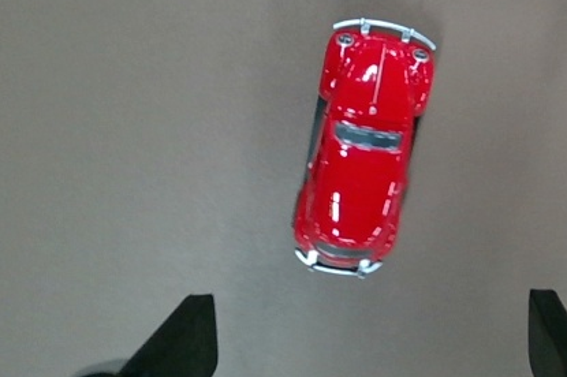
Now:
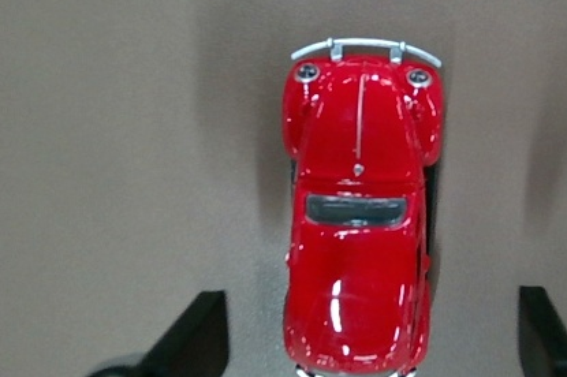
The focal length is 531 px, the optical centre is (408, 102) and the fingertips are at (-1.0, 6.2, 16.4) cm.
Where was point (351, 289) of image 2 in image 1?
[353, 191]
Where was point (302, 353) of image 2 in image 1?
[310, 230]
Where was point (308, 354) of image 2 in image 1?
[315, 231]
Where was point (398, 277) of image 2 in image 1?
[386, 189]
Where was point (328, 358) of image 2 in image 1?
[326, 236]
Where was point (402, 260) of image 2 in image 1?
[391, 177]
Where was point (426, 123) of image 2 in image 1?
[420, 87]
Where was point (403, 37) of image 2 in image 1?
[412, 25]
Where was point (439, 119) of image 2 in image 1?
[428, 86]
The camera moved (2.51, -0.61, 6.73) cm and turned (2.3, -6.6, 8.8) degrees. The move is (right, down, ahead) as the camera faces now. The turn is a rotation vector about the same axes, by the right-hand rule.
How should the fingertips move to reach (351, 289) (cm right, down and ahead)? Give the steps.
Match in image 1: (353, 191)
Lens distortion: small
With the camera's turn undone = (353, 191) rotated by (-2.3, 6.6, -8.8) degrees = (430, 215)
Parallax in x = 430 − 351 = 79 px
Pixels from centre = 430 − 408 = 22 px
Depth = (focal length × move right − pixels from centre × move ahead) ÷ parallax = (531 × 2.51 − 22 × 6.73) ÷ 79 = (1332.81 − 148.06) ÷ 79 = 1184.75 ÷ 79 = 15.0 cm
Right of the camera = (x − centre x) × depth ÷ focal length = (351 − 408) × 15.0 ÷ 531 = -1.6 cm
Down from the camera = (y − centre y) × depth ÷ focal length = (289 − 102) × 15.0 ÷ 531 = 5.3 cm
Offset = (right, down, depth) − fingertips = (-1.6, 5.3, 15.0) − (-1.0, 6.2, 16.4) = (-0.6, -0.9, -1.4) cm
Would the fingertips close on that exact spot? maybe
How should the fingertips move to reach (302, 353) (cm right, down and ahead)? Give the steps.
Match in image 1: (310, 230)
Lens distortion: small
With the camera's turn undone = (310, 230) rotated by (-2.3, 6.6, -8.8) degrees = (393, 260)
Parallax in y = 260 − 353 = -93 px
Pixels from centre = 260 − 102 = 158 px
Depth = (focal length × move down − pixels from centre × move ahead) ÷ parallax = (531 × (-0.61) − 158 × 6.73) ÷ (-93) = (-323.91 − 1063.34) ÷ (-93) = -1387.25 ÷ (-93) = 14.9 cm
Right of the camera = (x − centre x) × depth ÷ focal length = (302 − 408) × 14.9 ÷ 531 = -3.0 cm
Down from the camera = (y − centre y) × depth ÷ focal length = (353 − 102) × 14.9 ÷ 531 = 7.0 cm
Offset = (right, down, depth) − fingertips = (-3.0, 7.0, 14.9) − (-1.0, 6.2, 16.4) = (-2.0, 0.8, -1.5) cm
Would the fingertips close on that exact spot? yes
